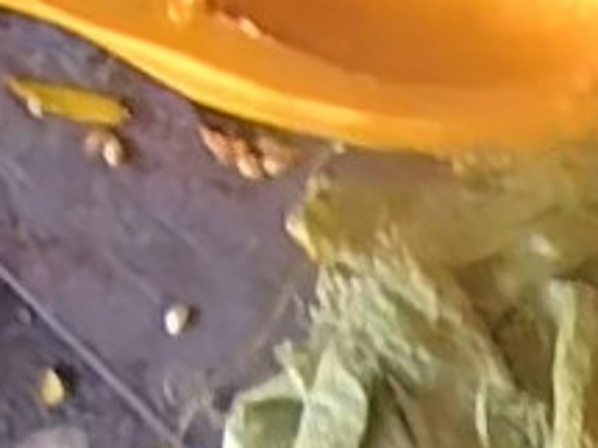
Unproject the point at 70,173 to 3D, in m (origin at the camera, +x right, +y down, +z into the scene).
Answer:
(-0.090, -0.020, 0.637)

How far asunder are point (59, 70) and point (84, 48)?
0.050 ft

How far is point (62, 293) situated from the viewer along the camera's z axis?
60.8cm

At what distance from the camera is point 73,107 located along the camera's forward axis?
646 mm

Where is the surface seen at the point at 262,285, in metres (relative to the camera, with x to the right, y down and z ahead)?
(-0.013, 0.023, 0.600)

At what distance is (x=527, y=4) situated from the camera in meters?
0.615

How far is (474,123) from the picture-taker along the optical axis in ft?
1.830

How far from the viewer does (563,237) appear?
0.554m

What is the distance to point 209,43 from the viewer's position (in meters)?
0.594

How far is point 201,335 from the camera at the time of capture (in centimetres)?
58.9

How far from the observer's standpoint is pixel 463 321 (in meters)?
0.537

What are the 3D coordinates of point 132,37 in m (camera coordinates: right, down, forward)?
(-0.063, -0.071, 0.608)

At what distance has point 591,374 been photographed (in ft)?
1.725
